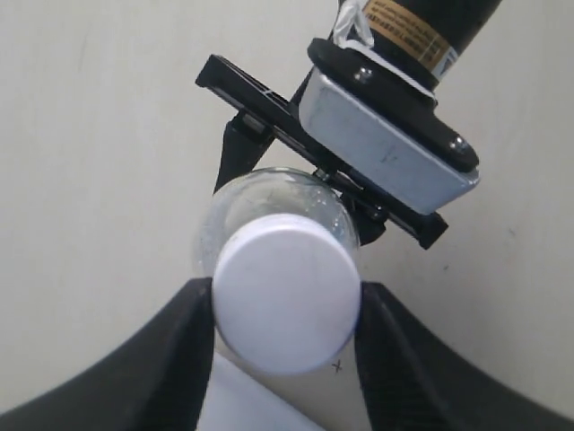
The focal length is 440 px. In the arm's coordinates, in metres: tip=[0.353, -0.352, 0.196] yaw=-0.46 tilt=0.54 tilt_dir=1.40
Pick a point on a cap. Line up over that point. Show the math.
Cap: pixel (287, 294)
Spot straight below the gripper: (335, 281)
Offset right in the image ≈ 0.000 m
Offset up in the image ≈ 0.006 m (measured in the arm's xy plane; from this camera angle, the point appears below the landing spot)
Image right, in the arm's axes = (cos(yaw), sin(yaw)) = (cos(-0.46), sin(-0.46)) = (0.896, -0.444)
Image up, in the arm's axes = (-sin(yaw), cos(yaw)) = (0.444, 0.896)
Move = offset right × image right + offset up × image up = 0.000 × (0.896, -0.444) + 0.006 × (0.444, 0.896) = (0.003, 0.005) m
Target = tip + move = (0.353, -0.352) + (0.003, 0.005) = (0.356, -0.347) m
Distance to move = √(0.003² + 0.005²) = 0.006 m
Lined up before the move (within 0.02 m)? 0.006 < 0.02, so yes
